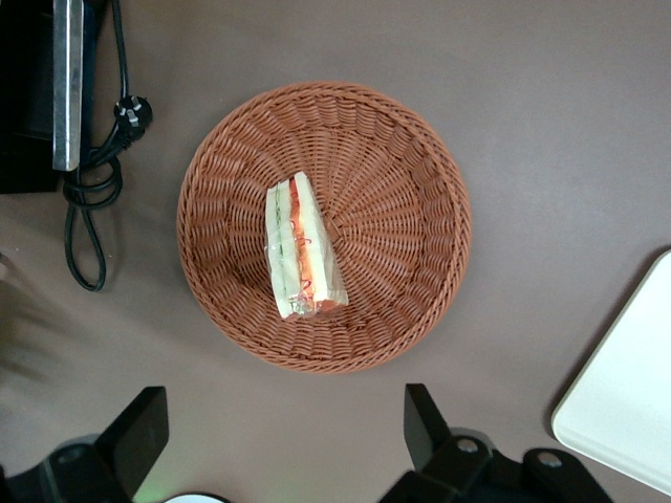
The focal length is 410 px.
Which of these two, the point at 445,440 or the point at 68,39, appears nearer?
the point at 445,440

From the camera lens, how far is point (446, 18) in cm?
40.7

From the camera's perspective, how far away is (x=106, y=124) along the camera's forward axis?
450 mm

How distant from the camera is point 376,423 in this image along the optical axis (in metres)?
0.502

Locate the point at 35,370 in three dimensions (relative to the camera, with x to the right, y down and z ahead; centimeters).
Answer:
(-39.1, 14.6, 52.1)

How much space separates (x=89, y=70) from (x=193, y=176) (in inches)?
6.52

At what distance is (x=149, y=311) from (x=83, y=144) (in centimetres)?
20.2

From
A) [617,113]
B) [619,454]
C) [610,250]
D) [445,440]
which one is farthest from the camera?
[619,454]

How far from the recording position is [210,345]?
49.7cm

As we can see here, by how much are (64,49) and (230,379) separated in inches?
14.93

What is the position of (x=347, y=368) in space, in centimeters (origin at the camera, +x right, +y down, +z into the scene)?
(1.0, 11.7, 42.7)

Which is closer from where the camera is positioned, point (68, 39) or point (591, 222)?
point (68, 39)

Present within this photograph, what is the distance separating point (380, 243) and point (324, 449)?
277 millimetres

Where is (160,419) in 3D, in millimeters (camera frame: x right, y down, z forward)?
(-62, 56, 140)

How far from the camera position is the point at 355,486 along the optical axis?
0.521 m

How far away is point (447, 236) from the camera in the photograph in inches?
15.95

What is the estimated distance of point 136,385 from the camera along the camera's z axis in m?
0.515

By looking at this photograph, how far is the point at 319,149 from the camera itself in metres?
0.426

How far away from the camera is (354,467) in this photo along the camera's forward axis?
51.6 centimetres

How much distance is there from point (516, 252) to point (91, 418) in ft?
1.869

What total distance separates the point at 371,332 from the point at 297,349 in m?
0.083

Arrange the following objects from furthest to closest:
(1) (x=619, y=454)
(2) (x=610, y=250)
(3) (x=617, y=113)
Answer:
(1) (x=619, y=454) → (2) (x=610, y=250) → (3) (x=617, y=113)

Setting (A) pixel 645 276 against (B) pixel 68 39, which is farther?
(A) pixel 645 276
